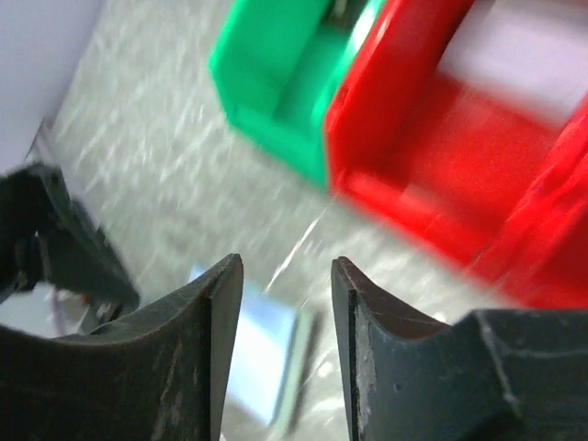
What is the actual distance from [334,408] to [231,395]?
9.6 cm

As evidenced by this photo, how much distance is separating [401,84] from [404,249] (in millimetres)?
111

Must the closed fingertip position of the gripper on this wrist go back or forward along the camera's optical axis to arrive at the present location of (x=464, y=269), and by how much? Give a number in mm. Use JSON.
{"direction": "forward", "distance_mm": 54}

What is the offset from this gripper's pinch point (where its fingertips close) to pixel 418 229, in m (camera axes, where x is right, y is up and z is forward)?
(0.072, 0.010, 0.063)

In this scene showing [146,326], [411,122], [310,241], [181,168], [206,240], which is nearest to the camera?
[146,326]

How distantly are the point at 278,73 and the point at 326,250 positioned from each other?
15.8cm

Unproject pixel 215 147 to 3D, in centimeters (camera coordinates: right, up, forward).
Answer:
(-8.9, 7.3, 37.4)

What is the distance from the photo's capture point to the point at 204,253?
1.209 ft

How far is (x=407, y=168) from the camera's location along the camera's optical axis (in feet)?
0.841

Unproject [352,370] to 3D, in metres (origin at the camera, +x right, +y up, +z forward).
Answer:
(0.015, -0.044, 0.104)

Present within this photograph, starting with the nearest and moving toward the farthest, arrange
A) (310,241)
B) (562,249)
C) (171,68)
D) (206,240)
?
(562,249)
(310,241)
(206,240)
(171,68)

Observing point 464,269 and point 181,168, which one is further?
point 181,168

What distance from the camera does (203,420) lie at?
97mm

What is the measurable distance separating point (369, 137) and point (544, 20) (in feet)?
0.376

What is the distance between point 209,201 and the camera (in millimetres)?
372

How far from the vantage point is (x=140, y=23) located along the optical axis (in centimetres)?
47.8

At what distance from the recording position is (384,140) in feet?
0.825

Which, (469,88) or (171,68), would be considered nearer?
(469,88)

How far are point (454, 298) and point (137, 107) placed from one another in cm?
43.2

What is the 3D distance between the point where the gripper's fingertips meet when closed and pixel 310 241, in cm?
15.1

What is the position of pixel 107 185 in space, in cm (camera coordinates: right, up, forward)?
(-26.0, 4.4, 48.4)

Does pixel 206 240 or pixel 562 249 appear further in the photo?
pixel 206 240

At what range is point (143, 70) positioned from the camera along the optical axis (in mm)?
462

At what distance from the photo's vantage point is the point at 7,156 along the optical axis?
2.015ft

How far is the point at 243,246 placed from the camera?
1.119 ft

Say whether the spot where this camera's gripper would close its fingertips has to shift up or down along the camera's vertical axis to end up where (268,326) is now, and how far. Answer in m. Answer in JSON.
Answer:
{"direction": "down", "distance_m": 0.074}

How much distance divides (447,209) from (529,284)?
3.07 inches
